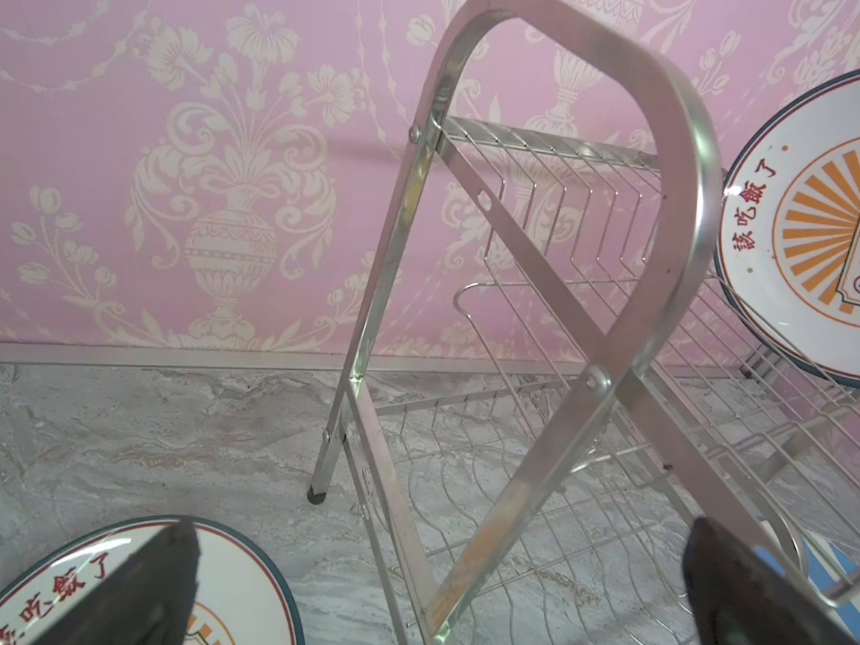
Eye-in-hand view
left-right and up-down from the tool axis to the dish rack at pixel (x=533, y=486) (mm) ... right by 34, then down by 67
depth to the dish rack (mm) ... 188
